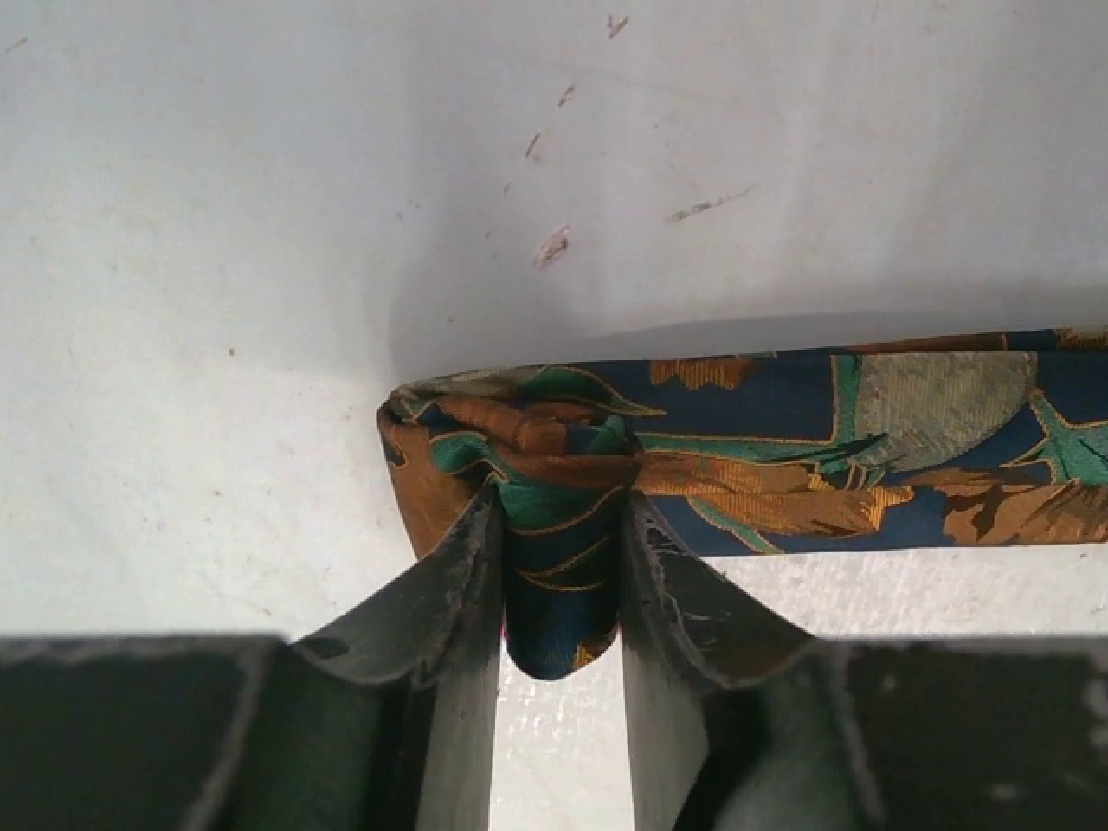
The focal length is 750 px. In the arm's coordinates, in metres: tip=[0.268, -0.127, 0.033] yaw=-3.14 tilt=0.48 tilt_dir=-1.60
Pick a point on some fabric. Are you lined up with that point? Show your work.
Fabric: at (1060, 433)
Spot straight below the gripper: (566, 505)
Offset right in the image: about 0.109 m
Offset up in the image: about 0.008 m
Image right, in the arm's axes = (cos(yaw), sin(yaw)) = (cos(-3.14), sin(-3.14)) = (-1.000, -0.002)
Image up, in the arm's axes = (-sin(yaw), cos(yaw)) = (0.002, -1.000)
Move = offset right * image right + offset up * image up = 0.109 * (-1.000, -0.002) + 0.008 * (0.002, -1.000) = (-0.109, -0.008) m
New position = tip + move = (0.268, -0.127) + (-0.109, -0.008) = (0.159, -0.135) m
Length of the move = sqrt((-0.109)^2 + (-0.008)^2) = 0.109 m
Lined up (within 0.02 m)? 0.109 >= 0.02, so no
